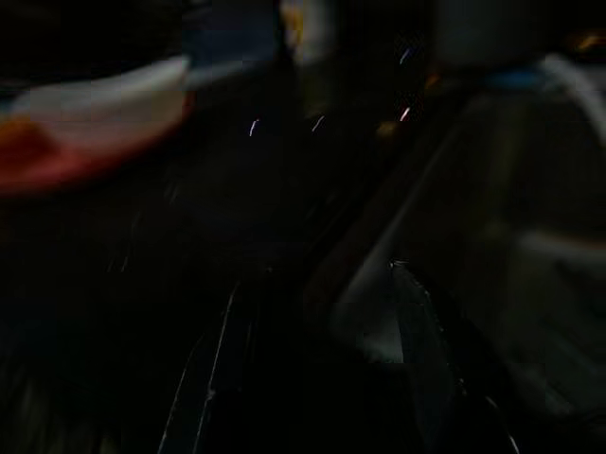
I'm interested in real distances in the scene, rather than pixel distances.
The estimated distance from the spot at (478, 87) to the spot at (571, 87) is 3.2 inches.
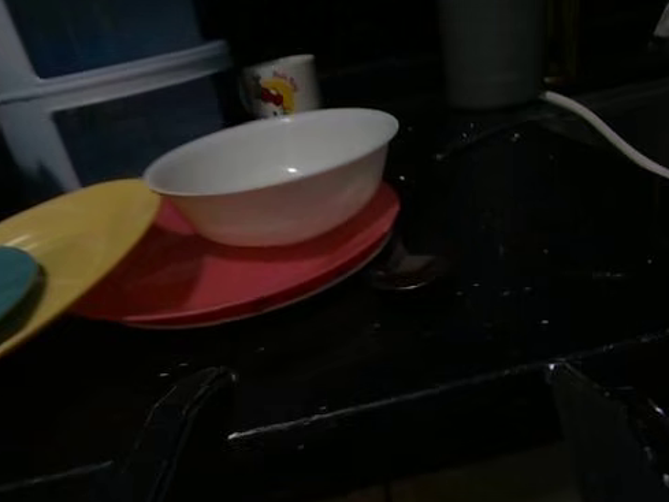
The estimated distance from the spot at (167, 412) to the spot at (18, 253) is 11.4 inches.
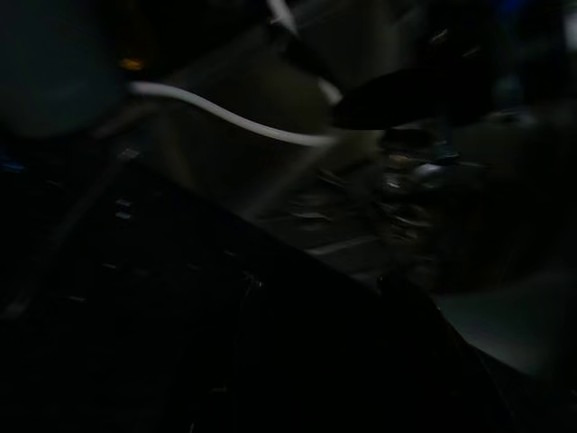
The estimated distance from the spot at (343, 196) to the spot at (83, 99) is 12.2 inches.
